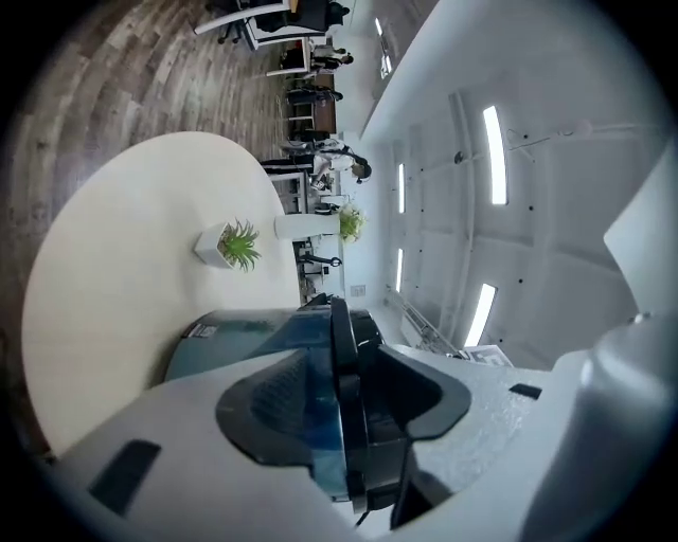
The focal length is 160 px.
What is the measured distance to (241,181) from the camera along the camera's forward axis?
0.983 ft

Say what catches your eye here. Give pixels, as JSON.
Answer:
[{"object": "black side handle", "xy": [374, 423]}]

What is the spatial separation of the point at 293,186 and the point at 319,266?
8.741 ft

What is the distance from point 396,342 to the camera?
414.8cm

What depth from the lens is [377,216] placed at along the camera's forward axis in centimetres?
511.7

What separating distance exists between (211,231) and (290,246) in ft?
1.995

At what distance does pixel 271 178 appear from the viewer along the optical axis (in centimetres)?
158.9

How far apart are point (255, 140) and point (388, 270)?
17.284 feet

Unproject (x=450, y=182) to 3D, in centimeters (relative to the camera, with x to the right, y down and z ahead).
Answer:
(235.7, -185.6, 278.2)

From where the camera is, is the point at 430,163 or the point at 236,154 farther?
the point at 430,163

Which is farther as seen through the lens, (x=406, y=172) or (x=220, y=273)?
(x=406, y=172)

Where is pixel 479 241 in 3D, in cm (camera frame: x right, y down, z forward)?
(257.3, -50.5, 240.1)

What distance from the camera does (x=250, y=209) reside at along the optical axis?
1.169 ft

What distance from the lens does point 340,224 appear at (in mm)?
580

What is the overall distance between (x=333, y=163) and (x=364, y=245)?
12.178 ft

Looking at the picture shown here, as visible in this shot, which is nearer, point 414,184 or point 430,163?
point 430,163

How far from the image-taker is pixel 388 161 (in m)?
4.611

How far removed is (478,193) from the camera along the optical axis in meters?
2.220
